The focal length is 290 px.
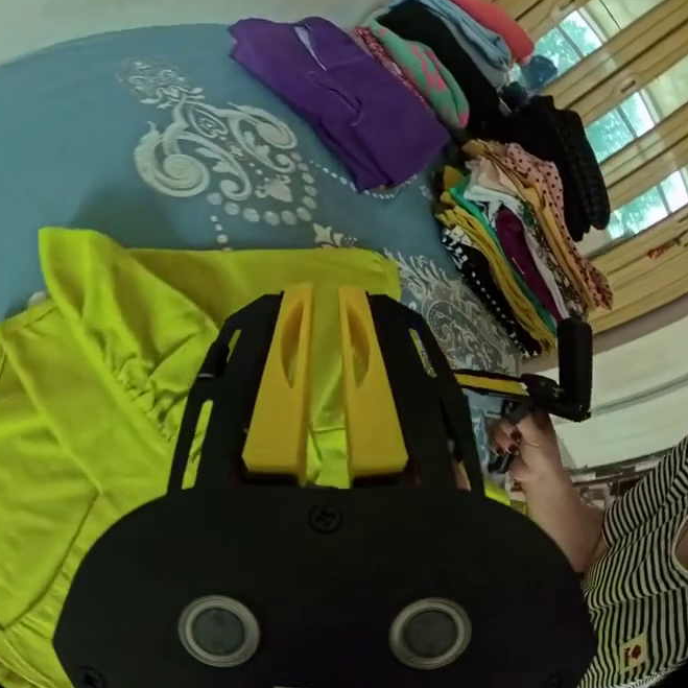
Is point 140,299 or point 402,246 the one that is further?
point 402,246

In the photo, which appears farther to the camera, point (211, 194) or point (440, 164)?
point (440, 164)

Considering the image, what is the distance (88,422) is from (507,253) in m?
0.633

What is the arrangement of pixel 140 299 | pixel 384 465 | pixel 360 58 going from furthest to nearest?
pixel 360 58 → pixel 140 299 → pixel 384 465

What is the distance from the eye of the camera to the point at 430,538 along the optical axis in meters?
0.050

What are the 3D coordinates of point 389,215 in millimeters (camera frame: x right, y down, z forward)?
(80, -214, 460)

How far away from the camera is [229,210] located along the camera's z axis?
0.924ft

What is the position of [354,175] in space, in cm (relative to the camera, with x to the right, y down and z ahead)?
(2.0, -26.8, 42.0)

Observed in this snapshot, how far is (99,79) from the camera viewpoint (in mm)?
187

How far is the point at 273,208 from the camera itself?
31.8 cm

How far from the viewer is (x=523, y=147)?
2.010 ft

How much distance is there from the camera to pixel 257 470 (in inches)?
2.59

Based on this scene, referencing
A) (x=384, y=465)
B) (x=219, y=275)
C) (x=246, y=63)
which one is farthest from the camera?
(x=246, y=63)

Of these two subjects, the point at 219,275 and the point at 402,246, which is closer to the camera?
the point at 219,275

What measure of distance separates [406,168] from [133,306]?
457 mm

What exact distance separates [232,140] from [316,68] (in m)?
0.269

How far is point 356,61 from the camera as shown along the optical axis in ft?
1.448

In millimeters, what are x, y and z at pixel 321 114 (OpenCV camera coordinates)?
(-33, -370, 381)

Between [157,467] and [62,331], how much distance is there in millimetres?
125

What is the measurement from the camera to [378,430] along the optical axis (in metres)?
0.073

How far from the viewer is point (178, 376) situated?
0.657ft

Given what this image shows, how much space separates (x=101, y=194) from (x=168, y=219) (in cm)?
7.6

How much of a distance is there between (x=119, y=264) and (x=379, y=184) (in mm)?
400
